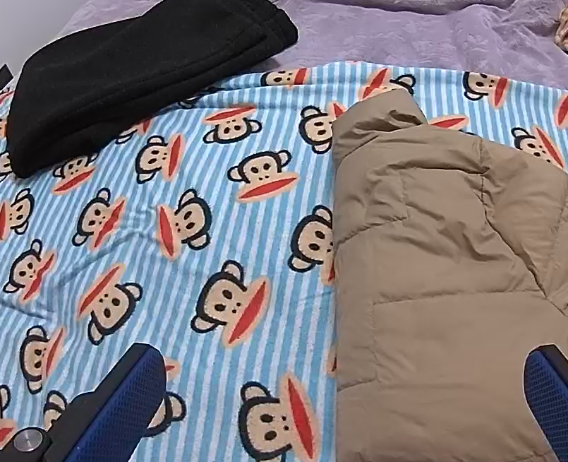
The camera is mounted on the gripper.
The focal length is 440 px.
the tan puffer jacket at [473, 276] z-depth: 11.7 in
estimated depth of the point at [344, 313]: 13.1 in
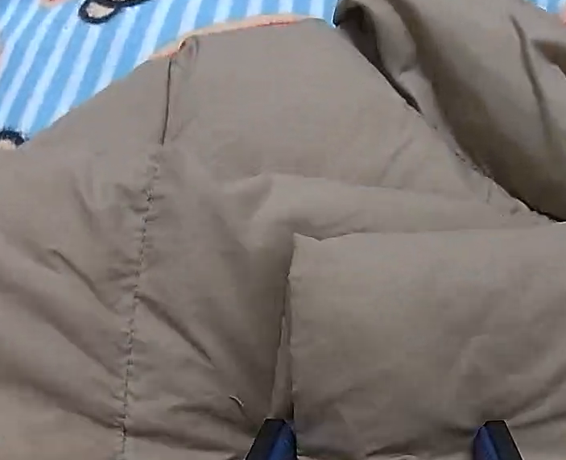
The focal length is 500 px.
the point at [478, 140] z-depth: 5.9 in
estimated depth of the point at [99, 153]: 5.3 in
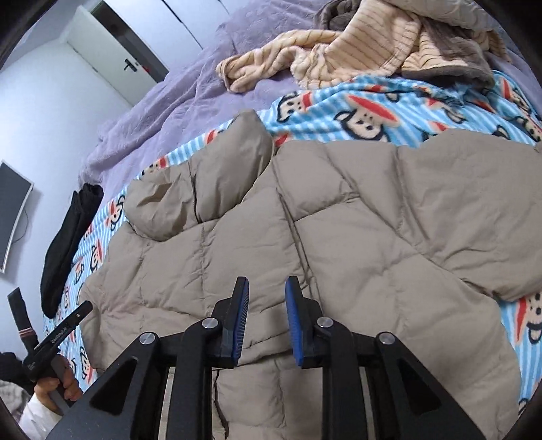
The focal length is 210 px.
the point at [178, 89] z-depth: 18.0 in
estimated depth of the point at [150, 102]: 18.8 in
